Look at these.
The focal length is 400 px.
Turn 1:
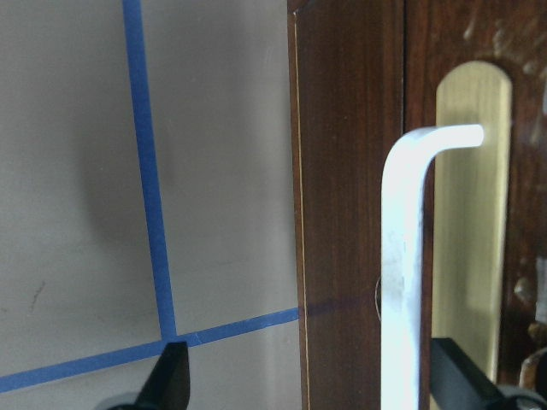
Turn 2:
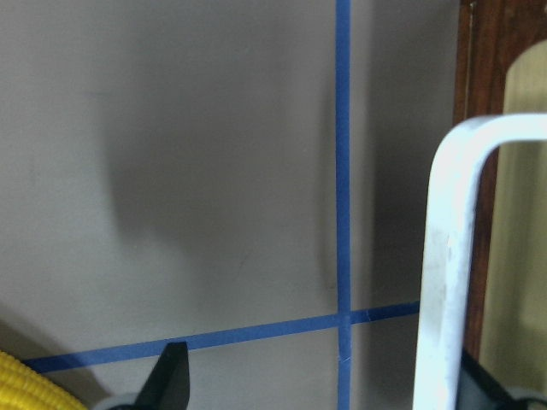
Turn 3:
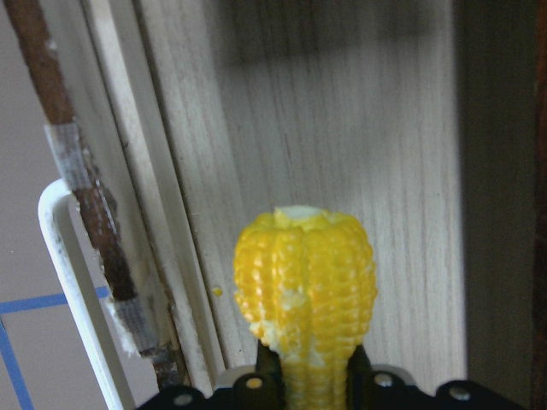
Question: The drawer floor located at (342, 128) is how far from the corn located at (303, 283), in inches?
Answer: 3.8

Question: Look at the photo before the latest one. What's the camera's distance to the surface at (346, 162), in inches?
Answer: 10.3

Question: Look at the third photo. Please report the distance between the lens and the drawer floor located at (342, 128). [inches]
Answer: 7.7

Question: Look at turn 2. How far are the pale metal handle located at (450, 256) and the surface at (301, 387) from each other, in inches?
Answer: 7.4

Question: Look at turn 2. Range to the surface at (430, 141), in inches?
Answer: 10.8

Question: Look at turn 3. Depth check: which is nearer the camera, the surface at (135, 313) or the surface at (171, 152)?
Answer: surface at (135, 313)

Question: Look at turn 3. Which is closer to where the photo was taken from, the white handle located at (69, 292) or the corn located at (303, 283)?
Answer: corn

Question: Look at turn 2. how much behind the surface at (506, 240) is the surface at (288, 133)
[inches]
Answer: 2.5

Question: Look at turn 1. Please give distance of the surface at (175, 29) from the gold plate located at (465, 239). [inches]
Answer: 7.8

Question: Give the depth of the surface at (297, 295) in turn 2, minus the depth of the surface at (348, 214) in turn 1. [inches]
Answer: 1.9

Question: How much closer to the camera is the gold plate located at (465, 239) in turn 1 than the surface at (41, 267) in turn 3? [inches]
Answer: 7.0

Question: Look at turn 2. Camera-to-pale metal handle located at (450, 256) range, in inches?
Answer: 5.3

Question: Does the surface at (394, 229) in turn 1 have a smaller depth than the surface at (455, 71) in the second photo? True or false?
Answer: True

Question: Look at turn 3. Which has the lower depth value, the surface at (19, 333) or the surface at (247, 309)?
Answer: surface at (247, 309)

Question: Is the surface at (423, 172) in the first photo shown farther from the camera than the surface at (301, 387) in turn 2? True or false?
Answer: False

